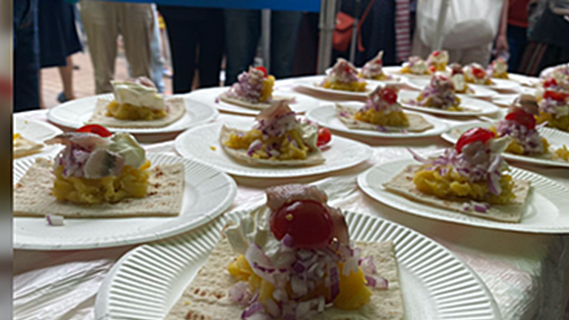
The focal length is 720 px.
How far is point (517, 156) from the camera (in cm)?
62.1
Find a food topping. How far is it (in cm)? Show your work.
Pixel: (297, 259)
Edges: (225, 234), (386, 286)
Size in the image = sqrt((386 - 225)**2 + (286 - 234)**2) = 169 px
Physical size ~ 8.0 cm
Distance = focal length * physical size / size in the image = 720 * 8.0 / 169 = 34.1 cm
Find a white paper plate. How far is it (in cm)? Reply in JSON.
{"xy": [535, 216], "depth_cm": 47.8}
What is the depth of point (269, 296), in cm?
33.3
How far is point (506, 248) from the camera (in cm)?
43.6
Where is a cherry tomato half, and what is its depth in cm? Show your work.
Pixel: (303, 223)
Edges: (271, 217), (332, 230)
Size in the image = sqrt((332 - 271)**2 + (230 - 217)**2) = 62 px
Physical size ~ 2.9 cm
Distance = focal length * physical size / size in the image = 720 * 2.9 / 62 = 33.7 cm
